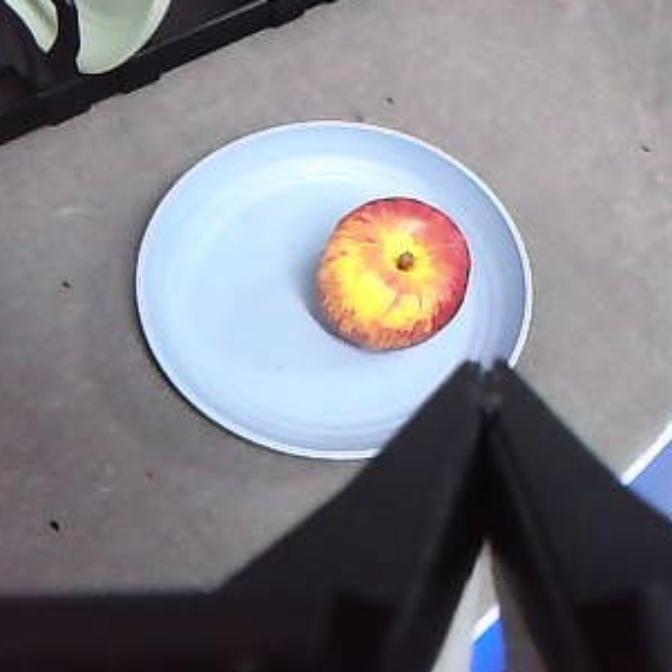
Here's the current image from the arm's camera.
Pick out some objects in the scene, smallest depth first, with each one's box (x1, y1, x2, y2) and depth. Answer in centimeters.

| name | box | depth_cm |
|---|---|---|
| red apple | [317, 199, 471, 351] | 49.7 |
| light blue plate | [136, 123, 531, 460] | 51.9 |

